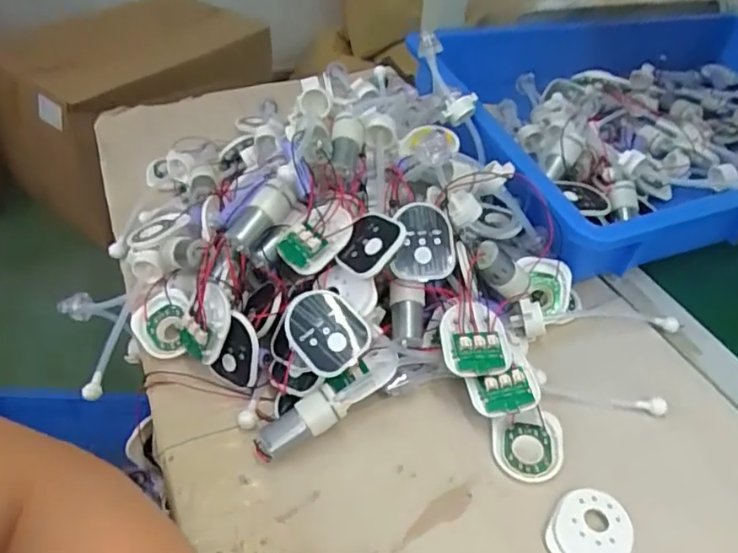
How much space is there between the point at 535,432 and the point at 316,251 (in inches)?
8.16

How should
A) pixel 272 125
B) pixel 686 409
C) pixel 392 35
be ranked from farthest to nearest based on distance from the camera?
pixel 392 35 → pixel 272 125 → pixel 686 409

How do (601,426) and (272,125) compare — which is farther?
(272,125)

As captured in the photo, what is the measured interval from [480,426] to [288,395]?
0.141 metres

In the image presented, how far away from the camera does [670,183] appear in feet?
2.164

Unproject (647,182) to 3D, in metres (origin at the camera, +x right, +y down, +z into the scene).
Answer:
(0.298, -0.101, 0.640)

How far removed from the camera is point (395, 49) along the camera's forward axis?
2.543 meters

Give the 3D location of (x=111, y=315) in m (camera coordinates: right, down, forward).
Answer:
(-0.234, 0.036, 0.543)

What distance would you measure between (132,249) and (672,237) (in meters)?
0.484

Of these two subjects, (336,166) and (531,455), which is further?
(336,166)

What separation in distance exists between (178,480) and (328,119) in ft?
1.047

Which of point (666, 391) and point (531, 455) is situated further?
point (666, 391)

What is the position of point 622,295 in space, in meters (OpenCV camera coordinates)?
(0.235, 0.018, 0.555)

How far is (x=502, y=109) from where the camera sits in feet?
2.347

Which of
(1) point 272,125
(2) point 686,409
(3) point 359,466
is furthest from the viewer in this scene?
(1) point 272,125

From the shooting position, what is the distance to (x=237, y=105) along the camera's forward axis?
2.670ft

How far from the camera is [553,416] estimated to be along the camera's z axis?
44.5cm

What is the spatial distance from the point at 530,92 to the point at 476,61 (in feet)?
0.313

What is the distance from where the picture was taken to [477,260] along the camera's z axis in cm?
45.4

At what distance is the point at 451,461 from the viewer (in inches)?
16.47

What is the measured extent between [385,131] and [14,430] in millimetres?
352

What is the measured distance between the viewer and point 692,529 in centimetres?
39.1

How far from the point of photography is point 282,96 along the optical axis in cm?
87.9
